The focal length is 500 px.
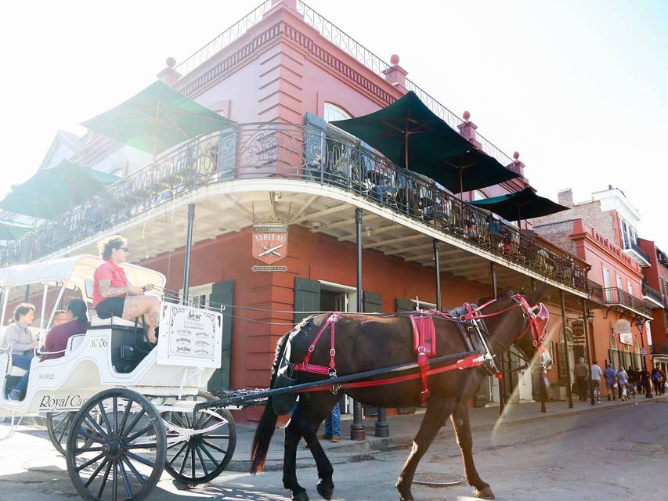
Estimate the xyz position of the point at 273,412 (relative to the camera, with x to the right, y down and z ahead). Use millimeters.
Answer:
(-561, 1499, 4634)

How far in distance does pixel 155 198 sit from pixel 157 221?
18.5 inches

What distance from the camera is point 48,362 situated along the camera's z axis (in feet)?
16.6

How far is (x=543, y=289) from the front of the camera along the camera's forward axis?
5514 mm

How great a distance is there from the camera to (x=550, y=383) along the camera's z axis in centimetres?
2153

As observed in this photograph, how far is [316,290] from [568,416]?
927 cm

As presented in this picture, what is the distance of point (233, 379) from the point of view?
34.1 feet

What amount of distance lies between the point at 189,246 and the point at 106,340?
4096mm

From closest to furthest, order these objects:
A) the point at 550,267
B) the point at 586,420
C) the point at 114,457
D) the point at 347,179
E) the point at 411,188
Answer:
the point at 114,457 → the point at 347,179 → the point at 411,188 → the point at 586,420 → the point at 550,267

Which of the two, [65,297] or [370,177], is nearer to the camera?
[370,177]

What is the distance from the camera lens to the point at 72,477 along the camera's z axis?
13.1ft

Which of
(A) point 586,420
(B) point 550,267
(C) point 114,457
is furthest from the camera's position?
(B) point 550,267

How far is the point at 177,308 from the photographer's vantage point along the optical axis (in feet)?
15.9

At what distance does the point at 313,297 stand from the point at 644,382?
77.6 ft

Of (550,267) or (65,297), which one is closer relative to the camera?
(65,297)

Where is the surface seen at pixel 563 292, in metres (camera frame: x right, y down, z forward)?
(7.93, 1.45, 17.60)

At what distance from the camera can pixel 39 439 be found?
8.60 meters

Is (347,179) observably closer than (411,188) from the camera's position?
Yes

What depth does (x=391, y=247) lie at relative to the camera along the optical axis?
12.6m

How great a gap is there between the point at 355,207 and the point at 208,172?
2.79m

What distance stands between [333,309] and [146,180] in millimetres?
5238

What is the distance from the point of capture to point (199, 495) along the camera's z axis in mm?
4725

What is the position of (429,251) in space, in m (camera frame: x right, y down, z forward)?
(2.46, 0.03, 13.04)
